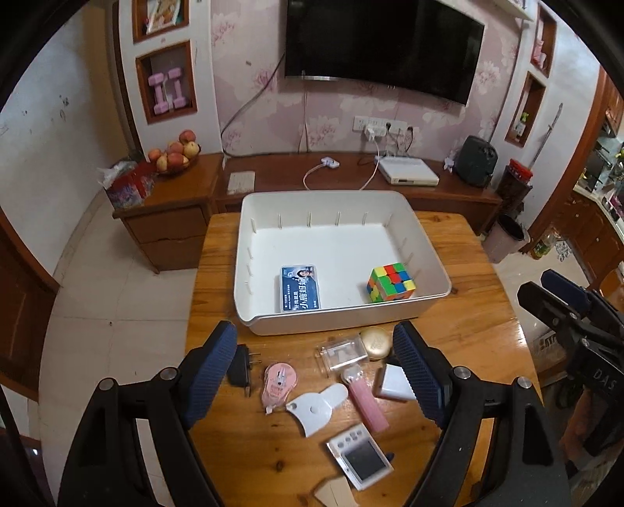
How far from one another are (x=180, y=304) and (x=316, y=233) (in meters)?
0.901

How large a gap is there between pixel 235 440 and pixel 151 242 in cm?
100.7

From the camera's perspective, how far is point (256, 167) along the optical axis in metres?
1.135

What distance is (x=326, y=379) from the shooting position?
307 millimetres

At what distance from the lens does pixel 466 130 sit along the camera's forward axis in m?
1.177

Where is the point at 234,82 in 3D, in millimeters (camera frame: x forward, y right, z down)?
(866, -372, -847)

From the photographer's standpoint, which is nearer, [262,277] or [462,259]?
[262,277]

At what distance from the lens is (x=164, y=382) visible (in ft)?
0.210

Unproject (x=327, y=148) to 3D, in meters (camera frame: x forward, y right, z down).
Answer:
(1.256, 0.082, -0.636)

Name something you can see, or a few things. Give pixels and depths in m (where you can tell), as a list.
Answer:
- round-edged wooden table (460, 335): 0.352 m
- clear little plastic box (342, 354)
- pink oval tape dispenser (279, 384): 0.284 m
- blue printed card (300, 288): 0.358 m
- multicoloured puzzle cube (391, 282): 0.350 m
- grey screen (360, 456): 0.220 m

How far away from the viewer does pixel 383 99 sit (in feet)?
3.374

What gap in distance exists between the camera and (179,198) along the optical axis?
2.624 ft

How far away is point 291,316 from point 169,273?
1.135 m

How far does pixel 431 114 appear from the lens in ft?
3.615

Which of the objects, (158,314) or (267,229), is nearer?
(267,229)

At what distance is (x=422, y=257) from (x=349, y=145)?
3.567ft

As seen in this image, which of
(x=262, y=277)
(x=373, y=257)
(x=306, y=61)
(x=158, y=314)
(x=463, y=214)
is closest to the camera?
(x=262, y=277)

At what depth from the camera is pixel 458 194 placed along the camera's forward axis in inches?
44.71
